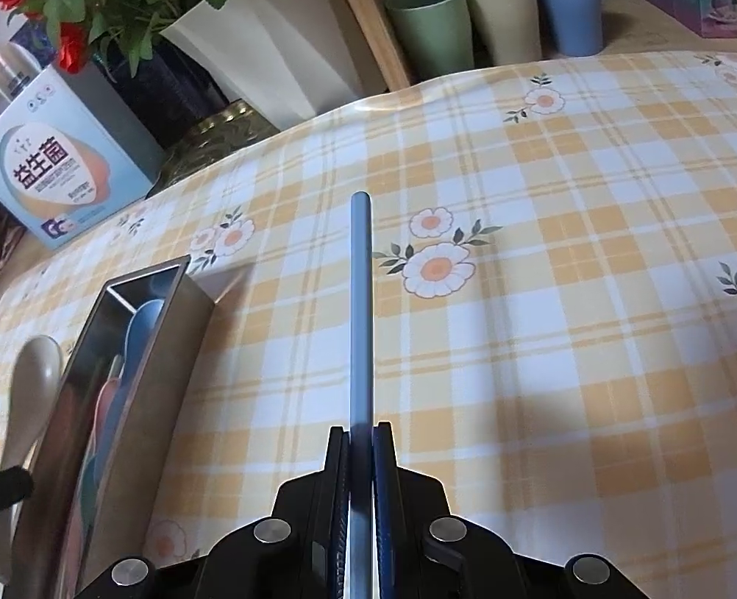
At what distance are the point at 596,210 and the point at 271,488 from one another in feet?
0.73

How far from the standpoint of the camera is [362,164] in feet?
1.09

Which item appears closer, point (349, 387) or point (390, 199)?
point (349, 387)

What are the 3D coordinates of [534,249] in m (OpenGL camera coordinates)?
(0.087, 0.027, -0.227)

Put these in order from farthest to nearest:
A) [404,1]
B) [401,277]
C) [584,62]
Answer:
[404,1] → [584,62] → [401,277]

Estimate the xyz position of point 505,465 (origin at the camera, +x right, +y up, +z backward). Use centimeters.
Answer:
(5.5, -6.5, -16.6)

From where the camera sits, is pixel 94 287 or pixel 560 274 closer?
pixel 560 274

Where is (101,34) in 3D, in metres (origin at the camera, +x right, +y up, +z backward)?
(-0.220, 0.229, -0.287)

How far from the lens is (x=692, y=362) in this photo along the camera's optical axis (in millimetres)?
158

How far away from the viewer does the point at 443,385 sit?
19.9 cm

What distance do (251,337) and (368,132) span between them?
0.19m

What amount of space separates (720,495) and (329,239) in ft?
0.85

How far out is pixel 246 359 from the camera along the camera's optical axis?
0.26m

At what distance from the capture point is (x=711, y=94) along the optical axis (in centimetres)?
25.2

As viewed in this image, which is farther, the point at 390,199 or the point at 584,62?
the point at 584,62

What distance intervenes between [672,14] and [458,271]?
1.630ft

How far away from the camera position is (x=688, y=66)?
281mm

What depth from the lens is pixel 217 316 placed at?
0.29 metres

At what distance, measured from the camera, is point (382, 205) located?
0.29 metres

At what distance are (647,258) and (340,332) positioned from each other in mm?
166

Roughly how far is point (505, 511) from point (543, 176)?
0.20m

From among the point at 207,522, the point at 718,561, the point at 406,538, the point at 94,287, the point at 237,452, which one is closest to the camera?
the point at 406,538

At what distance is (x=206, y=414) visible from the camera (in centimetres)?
24.1
